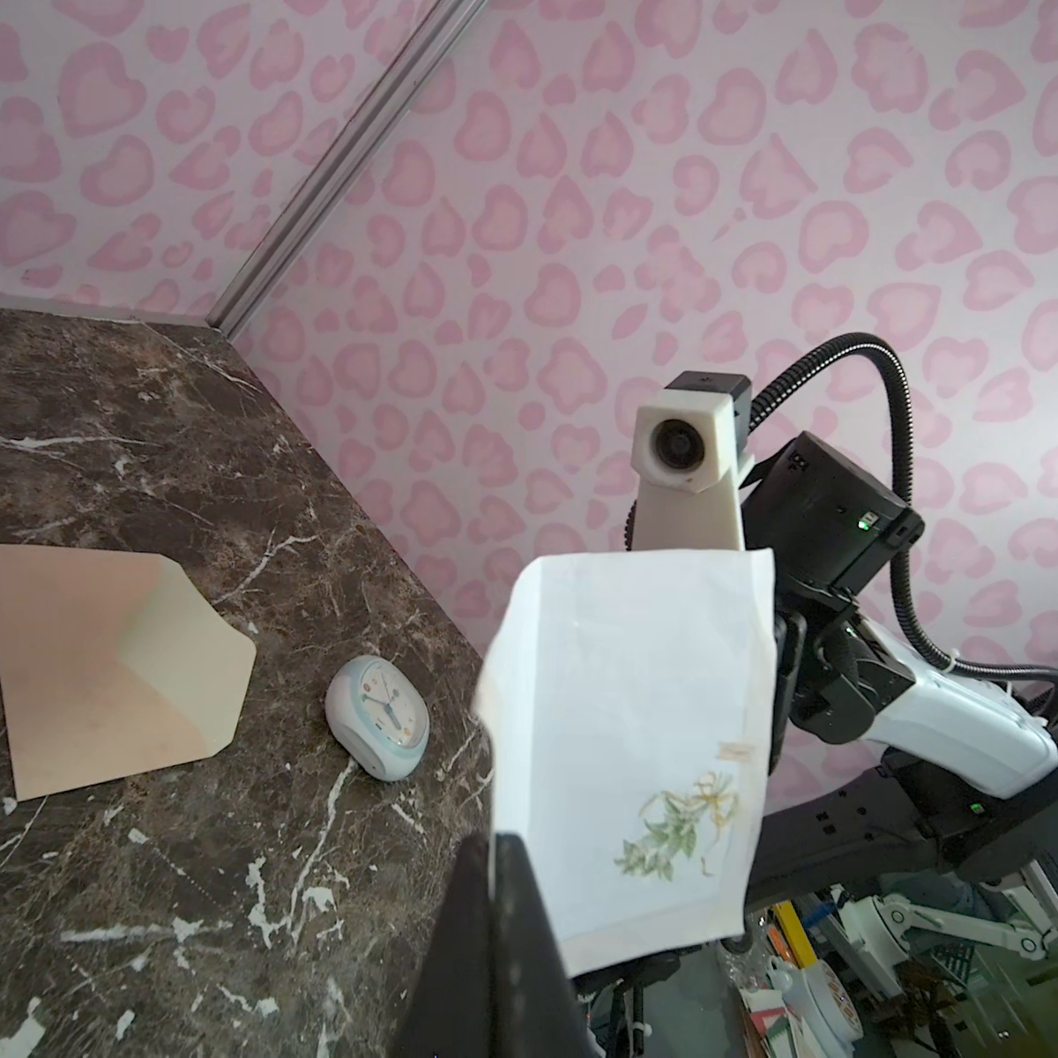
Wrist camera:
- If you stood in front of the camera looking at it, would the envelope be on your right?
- Yes
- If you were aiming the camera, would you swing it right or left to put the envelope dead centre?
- Left
